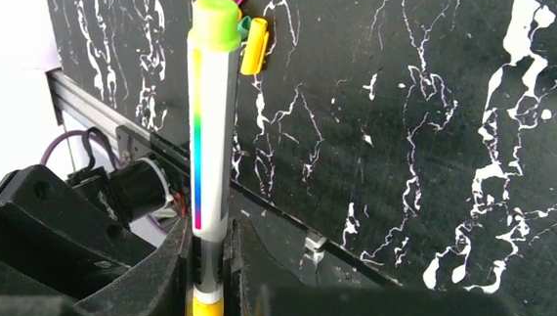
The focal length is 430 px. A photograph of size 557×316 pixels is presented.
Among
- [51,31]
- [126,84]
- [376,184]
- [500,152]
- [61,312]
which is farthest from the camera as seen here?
[51,31]

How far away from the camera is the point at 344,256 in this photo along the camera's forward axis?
1.116 ft

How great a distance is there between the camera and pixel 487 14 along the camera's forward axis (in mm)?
211

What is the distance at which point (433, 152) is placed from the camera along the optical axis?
0.253 m

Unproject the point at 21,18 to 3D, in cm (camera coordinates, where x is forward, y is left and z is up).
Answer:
(57.4, 36.5, 19.9)

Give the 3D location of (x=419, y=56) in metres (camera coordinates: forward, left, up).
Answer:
(0.240, -0.075, 0.055)

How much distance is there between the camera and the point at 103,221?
0.540ft

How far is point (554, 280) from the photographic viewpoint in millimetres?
232

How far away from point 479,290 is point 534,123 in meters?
0.108

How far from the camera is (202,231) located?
0.122m

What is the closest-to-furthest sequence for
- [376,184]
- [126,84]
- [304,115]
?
[376,184], [304,115], [126,84]

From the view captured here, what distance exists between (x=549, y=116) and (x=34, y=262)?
233mm

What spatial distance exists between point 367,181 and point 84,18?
405 millimetres

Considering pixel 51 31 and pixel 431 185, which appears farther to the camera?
pixel 51 31

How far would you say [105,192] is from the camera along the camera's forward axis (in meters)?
0.409

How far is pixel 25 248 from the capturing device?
15.2cm

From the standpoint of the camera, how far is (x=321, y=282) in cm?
36.8

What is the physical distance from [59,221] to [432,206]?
20.9cm

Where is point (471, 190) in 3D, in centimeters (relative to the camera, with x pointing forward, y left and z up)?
(24.6, -10.6, -1.8)

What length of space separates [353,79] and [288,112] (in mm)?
64

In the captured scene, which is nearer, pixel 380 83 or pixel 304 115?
pixel 380 83

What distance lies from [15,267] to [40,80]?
1.910 feet
